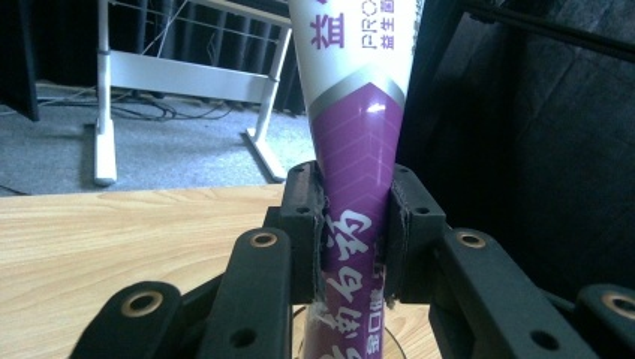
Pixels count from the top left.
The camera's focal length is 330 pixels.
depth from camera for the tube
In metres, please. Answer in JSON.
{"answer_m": 0.085}
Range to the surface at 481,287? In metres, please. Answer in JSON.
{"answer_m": 0.058}
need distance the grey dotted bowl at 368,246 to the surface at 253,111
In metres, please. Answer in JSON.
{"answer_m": null}
